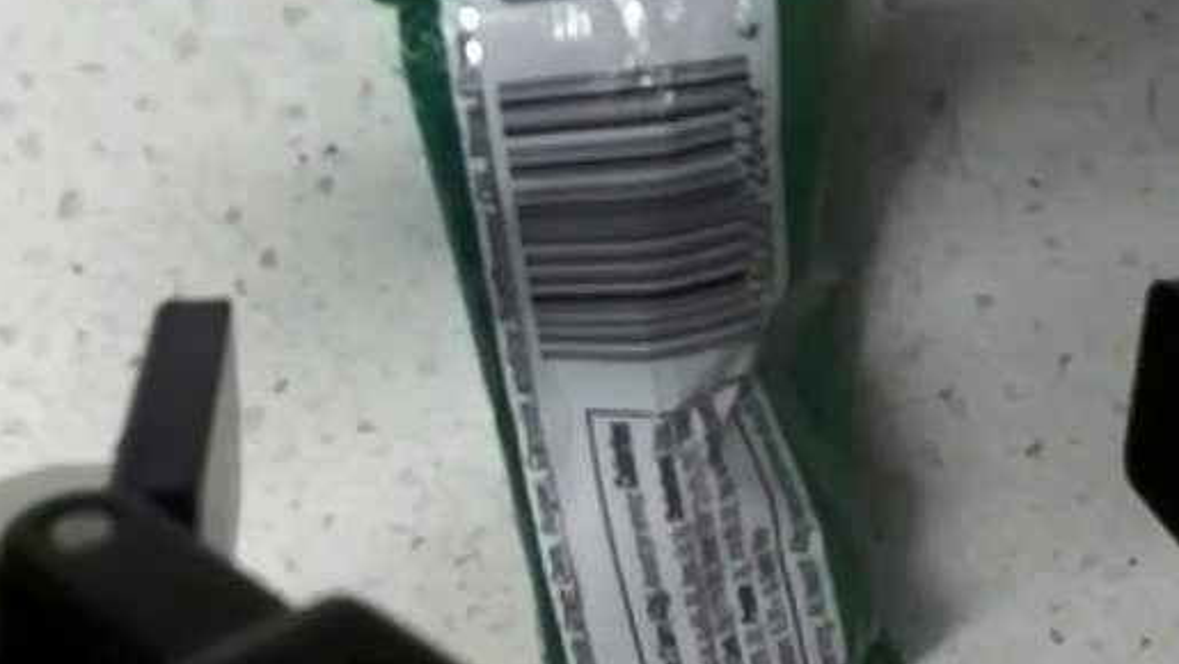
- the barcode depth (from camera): 17 cm
